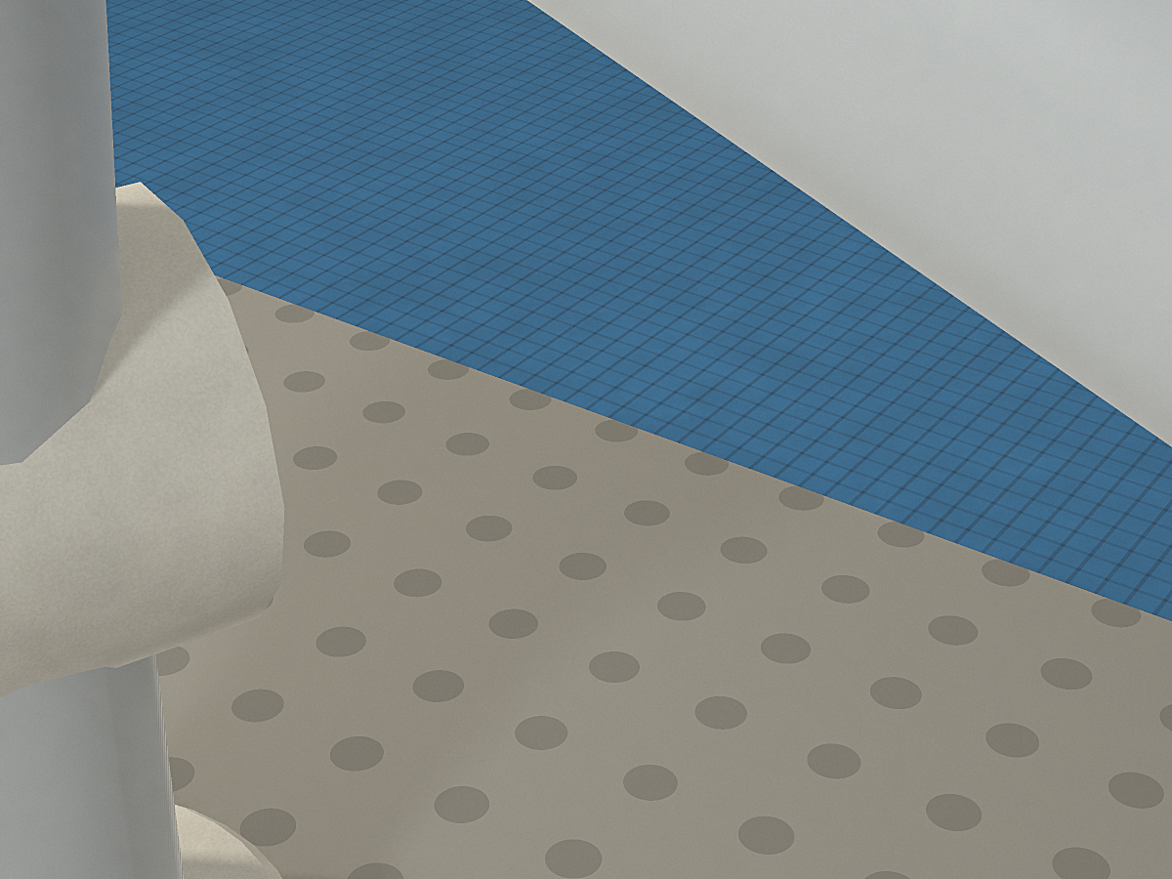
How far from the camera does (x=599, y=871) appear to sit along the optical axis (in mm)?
610

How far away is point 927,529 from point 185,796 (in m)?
1.428

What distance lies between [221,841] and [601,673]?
159mm

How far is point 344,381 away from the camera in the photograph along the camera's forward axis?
84.3cm

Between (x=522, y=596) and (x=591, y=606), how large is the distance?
0.94 inches

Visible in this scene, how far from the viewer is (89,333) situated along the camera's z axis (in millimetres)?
414

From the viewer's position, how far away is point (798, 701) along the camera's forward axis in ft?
2.215

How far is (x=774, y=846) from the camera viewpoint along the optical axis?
619 mm

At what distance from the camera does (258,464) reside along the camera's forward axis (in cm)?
44.0

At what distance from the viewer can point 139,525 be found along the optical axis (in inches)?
16.91

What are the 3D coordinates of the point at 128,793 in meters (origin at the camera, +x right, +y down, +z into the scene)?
(-0.102, 0.079, 0.481)

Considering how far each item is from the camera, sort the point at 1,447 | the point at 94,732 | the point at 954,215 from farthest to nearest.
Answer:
the point at 94,732 → the point at 1,447 → the point at 954,215

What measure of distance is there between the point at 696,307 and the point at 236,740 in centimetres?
173.6

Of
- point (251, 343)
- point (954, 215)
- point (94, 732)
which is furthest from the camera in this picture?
point (251, 343)

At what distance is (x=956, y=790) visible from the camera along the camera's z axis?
640 millimetres

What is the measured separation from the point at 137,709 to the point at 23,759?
0.031m

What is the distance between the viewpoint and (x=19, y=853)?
18.35 inches

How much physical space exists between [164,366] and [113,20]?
278.7 cm

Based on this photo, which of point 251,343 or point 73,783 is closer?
point 73,783

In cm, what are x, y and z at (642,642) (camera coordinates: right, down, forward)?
(1.8, 6.6, 70.1)

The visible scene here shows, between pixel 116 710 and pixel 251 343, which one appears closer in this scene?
pixel 116 710

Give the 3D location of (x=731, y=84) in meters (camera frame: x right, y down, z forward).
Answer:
(0.018, -0.044, 0.267)

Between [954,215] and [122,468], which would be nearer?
[954,215]
